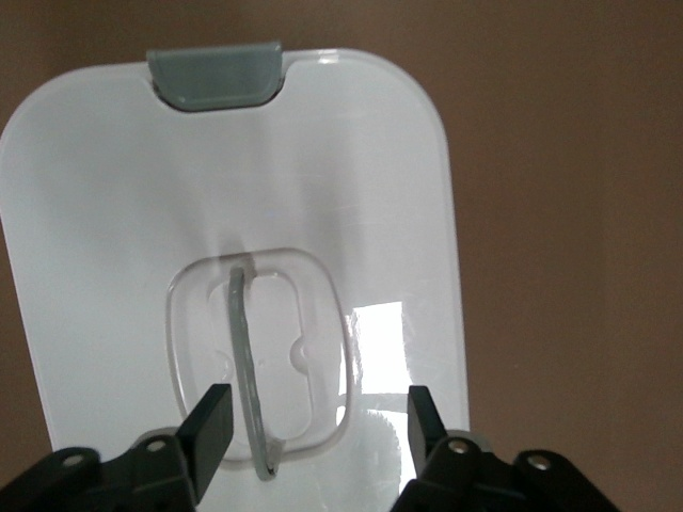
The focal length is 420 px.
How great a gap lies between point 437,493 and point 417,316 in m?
0.151

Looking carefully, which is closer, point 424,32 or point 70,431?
point 70,431

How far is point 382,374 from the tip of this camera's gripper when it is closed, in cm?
8.1

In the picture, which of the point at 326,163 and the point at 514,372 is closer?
the point at 326,163

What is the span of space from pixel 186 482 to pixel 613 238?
1.467ft

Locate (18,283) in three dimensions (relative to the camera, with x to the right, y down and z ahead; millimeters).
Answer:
(-166, 12, 209)

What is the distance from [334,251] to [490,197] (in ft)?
0.744

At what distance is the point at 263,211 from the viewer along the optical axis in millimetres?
217

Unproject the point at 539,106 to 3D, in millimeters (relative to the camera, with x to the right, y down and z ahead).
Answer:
(183, -145, 385)

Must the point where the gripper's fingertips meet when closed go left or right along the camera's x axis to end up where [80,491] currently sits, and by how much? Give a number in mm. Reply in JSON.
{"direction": "left", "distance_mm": 54}

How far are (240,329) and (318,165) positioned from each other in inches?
3.82

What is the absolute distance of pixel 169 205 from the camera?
0.211 metres

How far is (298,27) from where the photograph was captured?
1.156 feet

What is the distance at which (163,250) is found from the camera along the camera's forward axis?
214 mm

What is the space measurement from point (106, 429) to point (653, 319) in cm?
49.7

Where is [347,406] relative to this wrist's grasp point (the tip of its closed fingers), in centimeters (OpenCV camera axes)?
(1.2, 2.3, 7.5)

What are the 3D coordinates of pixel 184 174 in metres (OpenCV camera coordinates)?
(-0.082, -0.044, 0.210)

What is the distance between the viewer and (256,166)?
0.213 metres

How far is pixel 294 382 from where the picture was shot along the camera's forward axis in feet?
0.763

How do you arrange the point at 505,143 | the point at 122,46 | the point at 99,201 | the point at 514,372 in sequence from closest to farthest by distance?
the point at 99,201
the point at 122,46
the point at 505,143
the point at 514,372

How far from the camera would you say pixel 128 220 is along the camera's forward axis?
0.210m

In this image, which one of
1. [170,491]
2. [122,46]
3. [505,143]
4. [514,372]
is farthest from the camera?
[514,372]

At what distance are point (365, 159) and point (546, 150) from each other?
0.838ft

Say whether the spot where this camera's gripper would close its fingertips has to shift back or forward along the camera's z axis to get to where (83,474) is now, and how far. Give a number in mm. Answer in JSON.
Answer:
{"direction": "back", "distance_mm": 63}

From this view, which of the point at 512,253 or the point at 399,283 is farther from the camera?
the point at 512,253

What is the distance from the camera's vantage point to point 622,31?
0.385 m

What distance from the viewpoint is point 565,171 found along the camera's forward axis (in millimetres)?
396
